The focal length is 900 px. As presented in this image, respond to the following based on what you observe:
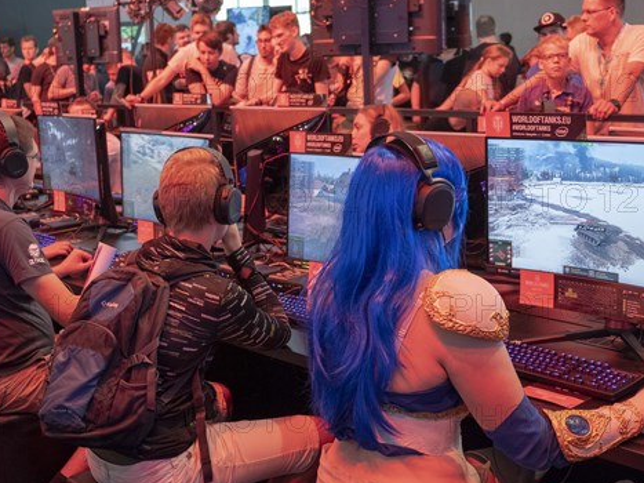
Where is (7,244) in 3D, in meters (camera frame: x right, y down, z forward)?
(-0.83, 0.01, 2.34)

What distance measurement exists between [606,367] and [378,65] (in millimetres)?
4140

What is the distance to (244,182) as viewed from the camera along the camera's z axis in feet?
11.0

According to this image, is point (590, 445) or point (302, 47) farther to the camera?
point (302, 47)

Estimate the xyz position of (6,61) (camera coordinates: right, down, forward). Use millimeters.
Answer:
(-3583, -2042, 10092)

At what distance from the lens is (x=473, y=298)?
4.64 ft

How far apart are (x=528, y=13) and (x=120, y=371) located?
330 inches

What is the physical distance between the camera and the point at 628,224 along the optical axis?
204 centimetres

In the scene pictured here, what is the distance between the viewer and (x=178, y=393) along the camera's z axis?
1.93m

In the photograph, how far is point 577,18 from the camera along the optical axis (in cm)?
595

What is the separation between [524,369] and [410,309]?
57 centimetres

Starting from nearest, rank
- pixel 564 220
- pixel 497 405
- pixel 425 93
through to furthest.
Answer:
pixel 497 405, pixel 564 220, pixel 425 93

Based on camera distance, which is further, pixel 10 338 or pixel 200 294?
pixel 10 338

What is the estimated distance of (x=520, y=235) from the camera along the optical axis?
7.38ft

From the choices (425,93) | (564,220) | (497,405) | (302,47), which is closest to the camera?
(497,405)

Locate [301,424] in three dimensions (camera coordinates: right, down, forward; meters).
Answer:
(-0.05, 0.43, 2.09)

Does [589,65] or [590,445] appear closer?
[590,445]

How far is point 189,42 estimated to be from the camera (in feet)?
25.4

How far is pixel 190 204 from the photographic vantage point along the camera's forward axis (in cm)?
199

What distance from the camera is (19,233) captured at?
93.0 inches

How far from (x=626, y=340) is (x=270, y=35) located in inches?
170

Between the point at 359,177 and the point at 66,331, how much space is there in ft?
2.30

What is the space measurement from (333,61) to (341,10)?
83.2 inches
